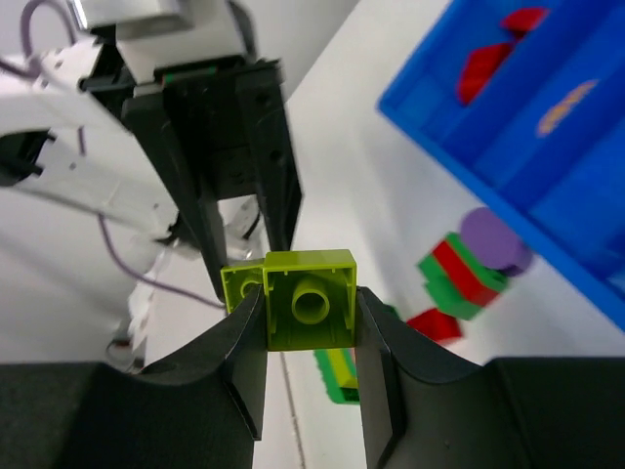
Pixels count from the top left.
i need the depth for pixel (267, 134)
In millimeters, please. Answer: About 206 millimeters.
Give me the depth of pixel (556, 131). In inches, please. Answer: Roughly 10.9 inches from the viewpoint.
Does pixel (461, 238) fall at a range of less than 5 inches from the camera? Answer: no
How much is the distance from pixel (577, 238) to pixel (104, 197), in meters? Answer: approx 0.530 meters
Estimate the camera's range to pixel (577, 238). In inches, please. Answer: It's 11.5 inches away.
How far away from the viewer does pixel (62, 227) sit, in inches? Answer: 41.0 inches, roughly.
